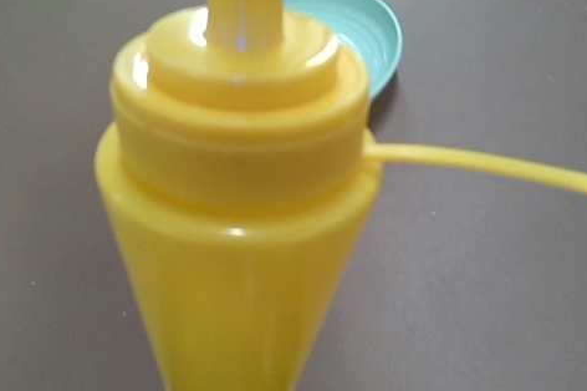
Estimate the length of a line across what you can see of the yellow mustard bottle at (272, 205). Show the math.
Real size ≈ 4.5 cm
Endpoints: (113, 230), (376, 190)
Apparent size = sqrt((376 - 113)^2 + (230 - 190)^2) = 266 px
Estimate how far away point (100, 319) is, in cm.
30.9
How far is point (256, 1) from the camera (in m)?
0.065
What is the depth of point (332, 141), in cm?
7.0
